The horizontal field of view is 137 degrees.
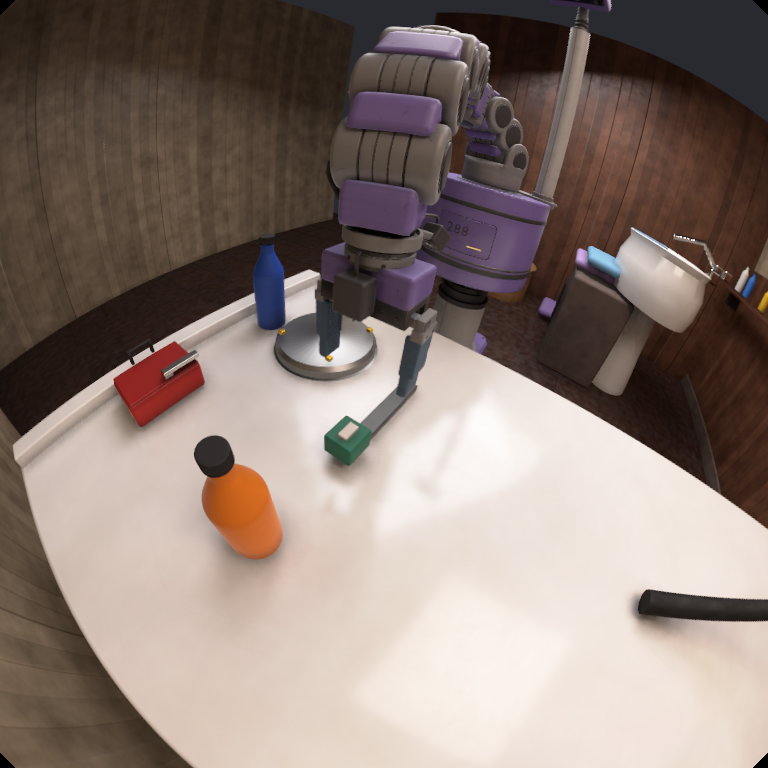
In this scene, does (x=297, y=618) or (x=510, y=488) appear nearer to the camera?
(x=297, y=618)

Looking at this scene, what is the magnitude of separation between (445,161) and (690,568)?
0.79 metres

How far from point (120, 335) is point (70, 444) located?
1.58m

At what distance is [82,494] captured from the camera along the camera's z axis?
336mm

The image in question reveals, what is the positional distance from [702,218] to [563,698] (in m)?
2.96

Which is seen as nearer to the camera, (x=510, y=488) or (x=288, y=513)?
(x=288, y=513)

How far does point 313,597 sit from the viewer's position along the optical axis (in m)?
0.33

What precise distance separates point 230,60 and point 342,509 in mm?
3139

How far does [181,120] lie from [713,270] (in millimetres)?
3646

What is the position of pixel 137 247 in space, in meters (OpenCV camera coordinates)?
(-1.897, -1.050, 1.799)

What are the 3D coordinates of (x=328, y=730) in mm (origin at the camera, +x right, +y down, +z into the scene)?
(-61, 382, 200)

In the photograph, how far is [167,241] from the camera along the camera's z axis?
200.8 centimetres

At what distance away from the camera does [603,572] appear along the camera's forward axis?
367mm

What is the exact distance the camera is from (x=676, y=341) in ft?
6.35

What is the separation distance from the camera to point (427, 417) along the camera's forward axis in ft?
1.89

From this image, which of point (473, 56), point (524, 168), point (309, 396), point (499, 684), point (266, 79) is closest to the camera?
point (473, 56)

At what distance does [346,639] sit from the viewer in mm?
292

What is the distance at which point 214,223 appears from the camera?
7.568ft

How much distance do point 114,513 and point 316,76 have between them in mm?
3706

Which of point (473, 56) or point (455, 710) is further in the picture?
point (455, 710)

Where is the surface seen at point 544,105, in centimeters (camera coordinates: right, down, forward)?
(124.8, -216.6, 159.9)

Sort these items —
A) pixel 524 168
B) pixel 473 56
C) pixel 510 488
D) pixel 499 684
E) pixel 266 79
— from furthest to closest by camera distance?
pixel 266 79 > pixel 524 168 > pixel 510 488 > pixel 499 684 > pixel 473 56

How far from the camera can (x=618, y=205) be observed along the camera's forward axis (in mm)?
1739
